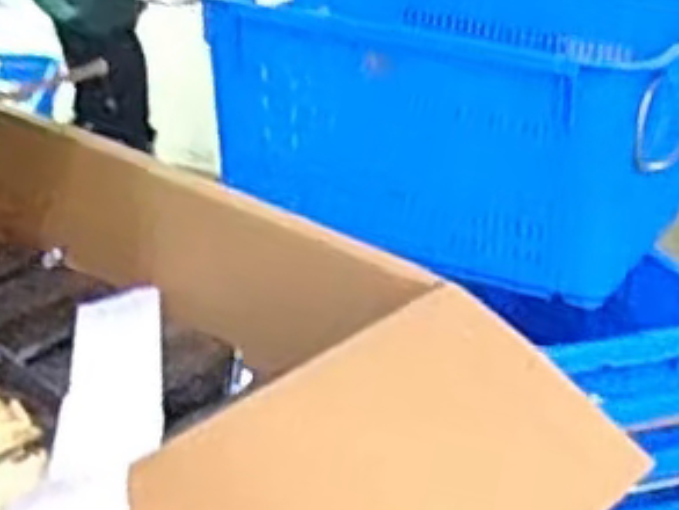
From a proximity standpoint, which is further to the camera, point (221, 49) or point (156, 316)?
point (221, 49)

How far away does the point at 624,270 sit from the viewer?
1738 millimetres

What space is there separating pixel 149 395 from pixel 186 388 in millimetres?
34

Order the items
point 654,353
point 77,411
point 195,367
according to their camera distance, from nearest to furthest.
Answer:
point 77,411 → point 195,367 → point 654,353

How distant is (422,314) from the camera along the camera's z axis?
904mm

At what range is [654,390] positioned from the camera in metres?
1.62

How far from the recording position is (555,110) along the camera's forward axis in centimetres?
158.5

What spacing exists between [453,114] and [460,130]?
0.072ft

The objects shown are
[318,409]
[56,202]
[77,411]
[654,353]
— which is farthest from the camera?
[654,353]

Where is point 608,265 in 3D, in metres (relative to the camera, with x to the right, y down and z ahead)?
(0.347, 0.013, 1.707)

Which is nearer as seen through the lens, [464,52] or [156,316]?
[156,316]

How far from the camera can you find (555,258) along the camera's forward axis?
166.4 cm

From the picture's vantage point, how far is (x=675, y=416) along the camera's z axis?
166.8cm

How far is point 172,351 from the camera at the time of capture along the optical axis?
1085mm

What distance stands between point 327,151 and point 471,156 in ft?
0.67

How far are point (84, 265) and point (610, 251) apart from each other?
74.7 cm

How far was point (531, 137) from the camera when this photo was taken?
161.3 centimetres

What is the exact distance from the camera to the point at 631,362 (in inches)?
61.78

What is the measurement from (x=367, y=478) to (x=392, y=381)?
0.08 m

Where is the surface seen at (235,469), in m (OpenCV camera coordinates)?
(-0.056, 0.117, 0.740)

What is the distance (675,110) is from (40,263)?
0.85m

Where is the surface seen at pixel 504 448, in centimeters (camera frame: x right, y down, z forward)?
(10.3, 12.0, 83.1)
